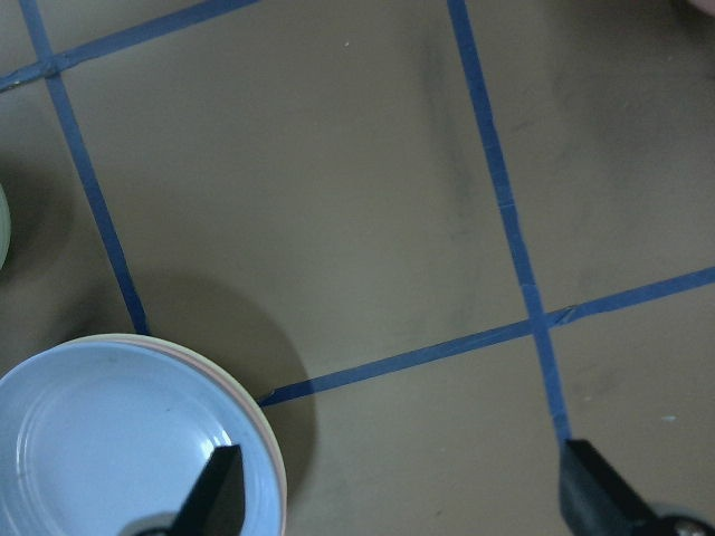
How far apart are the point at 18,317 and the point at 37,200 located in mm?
79

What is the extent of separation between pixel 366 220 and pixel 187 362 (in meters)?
0.136

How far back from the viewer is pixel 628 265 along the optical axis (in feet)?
1.038

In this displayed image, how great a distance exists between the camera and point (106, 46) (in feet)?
1.022

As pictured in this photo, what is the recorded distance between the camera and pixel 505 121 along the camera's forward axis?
1.006ft

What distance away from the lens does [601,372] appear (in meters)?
0.327

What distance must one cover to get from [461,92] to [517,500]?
0.264 metres

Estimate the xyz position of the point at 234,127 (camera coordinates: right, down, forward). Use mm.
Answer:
(-76, -85, 315)

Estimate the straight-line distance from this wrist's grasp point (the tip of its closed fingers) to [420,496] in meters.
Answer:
0.210

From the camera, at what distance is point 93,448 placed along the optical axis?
1.128 feet

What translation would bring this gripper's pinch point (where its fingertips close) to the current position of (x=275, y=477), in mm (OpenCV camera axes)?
(-61, 65, 144)

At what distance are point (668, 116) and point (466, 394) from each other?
206mm

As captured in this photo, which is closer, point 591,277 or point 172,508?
point 591,277

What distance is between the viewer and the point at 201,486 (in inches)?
4.78

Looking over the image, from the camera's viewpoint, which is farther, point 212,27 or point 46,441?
point 46,441

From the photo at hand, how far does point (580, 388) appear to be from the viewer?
1.081ft

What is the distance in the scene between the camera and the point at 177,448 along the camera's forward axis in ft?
1.122

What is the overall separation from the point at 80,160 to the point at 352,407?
0.759ft

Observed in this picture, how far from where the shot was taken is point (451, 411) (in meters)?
0.336

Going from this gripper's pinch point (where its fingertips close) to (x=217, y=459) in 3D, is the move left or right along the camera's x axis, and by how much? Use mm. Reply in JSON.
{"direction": "left", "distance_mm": 49}

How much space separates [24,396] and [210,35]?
0.252 meters

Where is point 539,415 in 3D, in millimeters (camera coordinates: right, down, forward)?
(115, 95, 334)

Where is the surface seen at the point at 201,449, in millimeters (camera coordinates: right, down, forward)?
(-104, 119, 341)

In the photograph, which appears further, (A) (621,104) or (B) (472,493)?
(B) (472,493)

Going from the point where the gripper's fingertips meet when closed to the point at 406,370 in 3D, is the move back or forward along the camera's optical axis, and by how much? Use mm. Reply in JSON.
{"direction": "forward", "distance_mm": 173}
